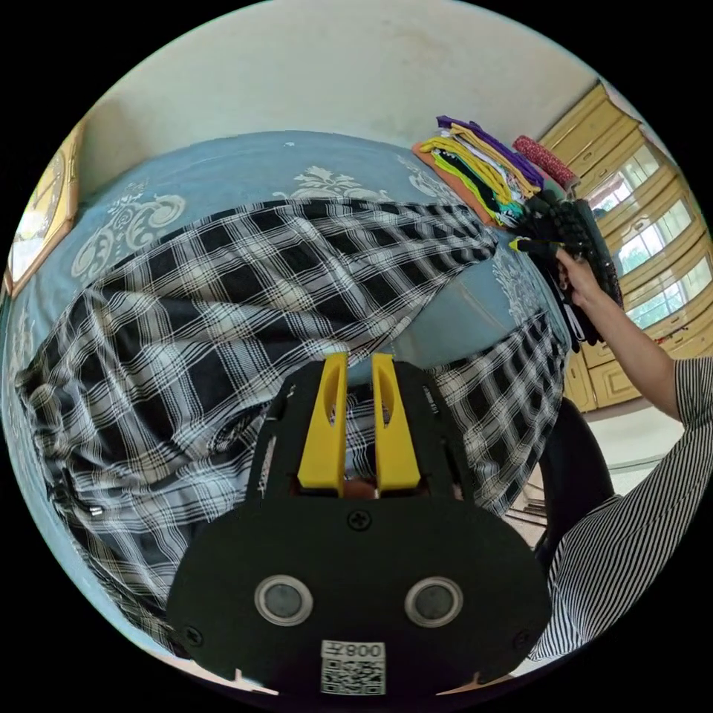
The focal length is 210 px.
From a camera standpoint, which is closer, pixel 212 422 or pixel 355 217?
pixel 212 422

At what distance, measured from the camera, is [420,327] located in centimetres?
30.4

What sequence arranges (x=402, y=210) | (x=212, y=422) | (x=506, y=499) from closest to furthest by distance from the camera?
(x=212, y=422) < (x=506, y=499) < (x=402, y=210)

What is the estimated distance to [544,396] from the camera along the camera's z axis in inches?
14.18

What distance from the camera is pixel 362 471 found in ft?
0.674

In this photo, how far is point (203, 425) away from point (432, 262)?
44.1 cm

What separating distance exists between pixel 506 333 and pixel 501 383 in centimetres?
13.5

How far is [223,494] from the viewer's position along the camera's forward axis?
15.8 cm

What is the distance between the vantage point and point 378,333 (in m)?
0.270

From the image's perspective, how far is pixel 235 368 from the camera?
0.650ft

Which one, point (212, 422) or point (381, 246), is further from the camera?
point (381, 246)

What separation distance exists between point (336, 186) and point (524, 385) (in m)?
0.580

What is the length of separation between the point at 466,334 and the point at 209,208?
1.678 feet

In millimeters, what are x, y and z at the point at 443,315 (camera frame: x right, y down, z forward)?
(143, -79, 330)

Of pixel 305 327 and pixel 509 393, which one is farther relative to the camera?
pixel 509 393

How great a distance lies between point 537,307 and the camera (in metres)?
0.509

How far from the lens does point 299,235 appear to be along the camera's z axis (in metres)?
0.278

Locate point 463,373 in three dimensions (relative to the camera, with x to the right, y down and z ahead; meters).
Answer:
(0.163, 0.017, 0.299)

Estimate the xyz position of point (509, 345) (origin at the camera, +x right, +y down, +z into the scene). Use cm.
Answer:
(31.5, -3.4, 36.9)

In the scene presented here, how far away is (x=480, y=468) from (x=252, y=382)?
0.328m

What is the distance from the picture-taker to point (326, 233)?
29.6cm

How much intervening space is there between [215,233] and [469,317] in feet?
1.490

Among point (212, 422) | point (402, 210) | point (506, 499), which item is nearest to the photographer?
point (212, 422)
